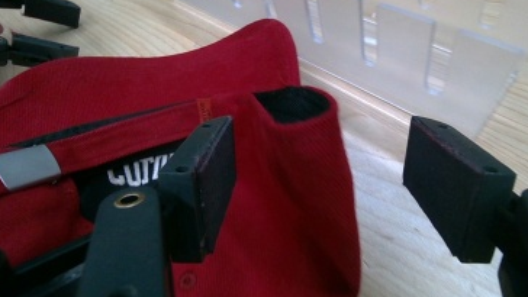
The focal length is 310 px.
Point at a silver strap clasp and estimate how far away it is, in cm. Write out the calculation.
Location: (23, 165)
Endpoints: (20, 149), (30, 184)
Size in pixels = sqrt((30 - 20)^2 + (184 - 149)^2) = 36 px
Actual size: about 1.8 cm
Distance from the camera = focal length * actual size / size in pixels = 310 * 1.8 / 36 = 15.5 cm
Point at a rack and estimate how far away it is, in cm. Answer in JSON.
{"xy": [395, 26], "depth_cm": 15.0}
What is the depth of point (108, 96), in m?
0.202
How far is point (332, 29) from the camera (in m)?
0.182
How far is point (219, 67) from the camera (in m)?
0.214
